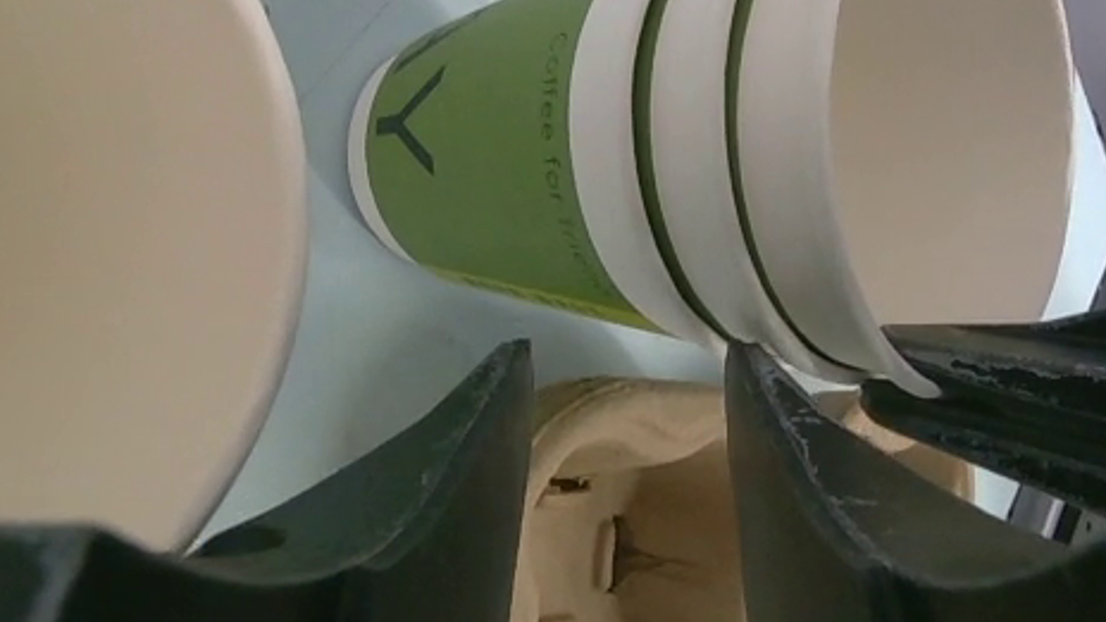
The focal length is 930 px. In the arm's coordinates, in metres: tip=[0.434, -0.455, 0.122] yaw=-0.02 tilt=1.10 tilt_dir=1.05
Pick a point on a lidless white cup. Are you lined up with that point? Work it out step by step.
Lidless white cup: pixel (899, 51)
Where the gripper would land if lowered vertically: (340, 316)
Gap right in the picture: about 0.064 m
Gap up in the picture: about 0.054 m
Picture right, in the arm's axes = (cos(yaw), sin(yaw)) = (cos(-0.02), sin(-0.02)) = (1.000, -0.020)
Picture up, in the arm's axes = (-sin(yaw), cos(yaw)) = (0.020, 1.000)
Move = gap right * picture right + gap up * picture up = 0.064 * (1.000, -0.020) + 0.054 * (0.020, 1.000) = (0.065, 0.053) m
Goal = tip + move = (0.434, -0.455) + (0.065, 0.053) = (0.499, -0.402) m
Length of the move = sqrt(0.065^2 + 0.053^2) = 0.084 m
Lined up (within 0.02 m)? 0.084 >= 0.02, so no
